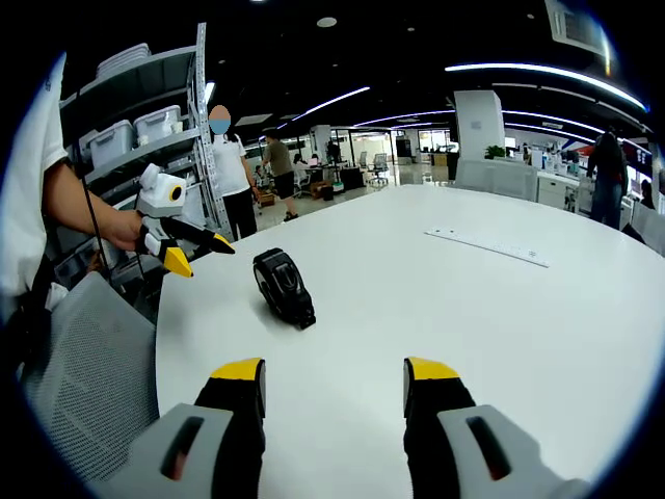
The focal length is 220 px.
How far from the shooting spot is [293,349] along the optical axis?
23.0 centimetres

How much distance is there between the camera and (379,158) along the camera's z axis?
16.660 ft

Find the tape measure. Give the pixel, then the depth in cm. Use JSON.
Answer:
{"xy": [283, 284], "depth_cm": 25.4}

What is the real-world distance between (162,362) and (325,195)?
4.387 meters

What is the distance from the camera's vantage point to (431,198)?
0.766m

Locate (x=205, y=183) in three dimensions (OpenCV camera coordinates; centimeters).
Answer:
(-76.8, -42.7, 107.3)

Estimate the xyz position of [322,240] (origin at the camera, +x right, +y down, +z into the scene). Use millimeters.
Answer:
(-32, -37, 517)

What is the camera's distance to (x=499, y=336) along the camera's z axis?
0.608 feet

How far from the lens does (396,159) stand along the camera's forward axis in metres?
5.156

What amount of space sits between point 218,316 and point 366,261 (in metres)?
0.270

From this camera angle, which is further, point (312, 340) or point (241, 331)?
point (241, 331)

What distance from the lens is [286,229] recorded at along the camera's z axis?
0.649 metres

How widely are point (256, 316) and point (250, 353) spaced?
7.3 centimetres

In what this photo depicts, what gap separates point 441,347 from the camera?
0.198 m

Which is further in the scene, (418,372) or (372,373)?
(372,373)

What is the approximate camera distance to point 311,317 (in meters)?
0.264

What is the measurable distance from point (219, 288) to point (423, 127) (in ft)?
19.998

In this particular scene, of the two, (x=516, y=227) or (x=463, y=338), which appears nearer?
(x=463, y=338)
